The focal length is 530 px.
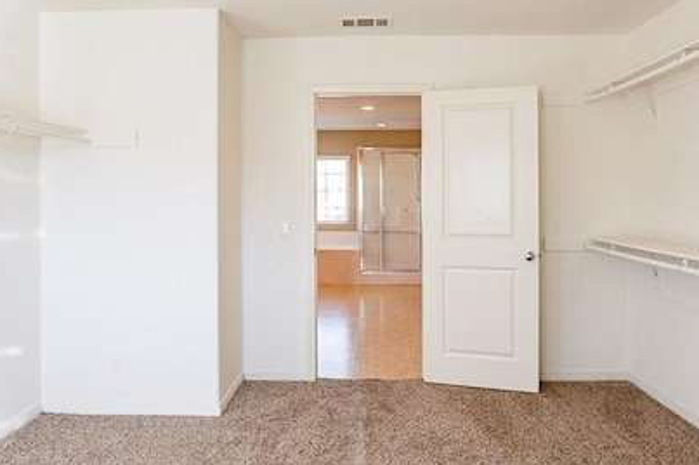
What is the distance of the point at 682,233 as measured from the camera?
2959 millimetres

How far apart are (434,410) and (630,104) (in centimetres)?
234

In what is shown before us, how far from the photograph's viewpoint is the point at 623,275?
3.58 metres

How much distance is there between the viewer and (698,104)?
2.79 metres

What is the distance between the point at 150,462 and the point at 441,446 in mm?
1398

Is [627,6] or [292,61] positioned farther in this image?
[292,61]

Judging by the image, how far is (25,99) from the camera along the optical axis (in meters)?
2.93

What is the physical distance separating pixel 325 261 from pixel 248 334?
14.9 ft

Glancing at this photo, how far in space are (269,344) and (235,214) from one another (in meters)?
0.92

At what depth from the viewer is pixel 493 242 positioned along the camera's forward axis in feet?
11.3

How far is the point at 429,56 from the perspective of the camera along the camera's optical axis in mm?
3595

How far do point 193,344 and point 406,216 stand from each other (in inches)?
227

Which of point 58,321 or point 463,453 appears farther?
point 58,321

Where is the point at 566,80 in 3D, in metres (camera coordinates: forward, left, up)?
(3.57, -1.47, 1.03)

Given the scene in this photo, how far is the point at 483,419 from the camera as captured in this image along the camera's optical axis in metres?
2.98

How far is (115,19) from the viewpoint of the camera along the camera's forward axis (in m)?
3.04

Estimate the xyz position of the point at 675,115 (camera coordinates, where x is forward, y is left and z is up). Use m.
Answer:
(3.01, -1.86, 0.67)

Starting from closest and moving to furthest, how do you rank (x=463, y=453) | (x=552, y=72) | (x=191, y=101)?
(x=463, y=453) < (x=191, y=101) < (x=552, y=72)

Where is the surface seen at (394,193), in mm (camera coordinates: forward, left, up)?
(8500, -729, 627)

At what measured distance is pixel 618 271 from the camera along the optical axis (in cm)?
358

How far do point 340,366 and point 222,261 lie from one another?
4.59 feet

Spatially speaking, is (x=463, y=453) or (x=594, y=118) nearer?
(x=463, y=453)

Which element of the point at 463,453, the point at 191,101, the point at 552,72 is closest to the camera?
the point at 463,453
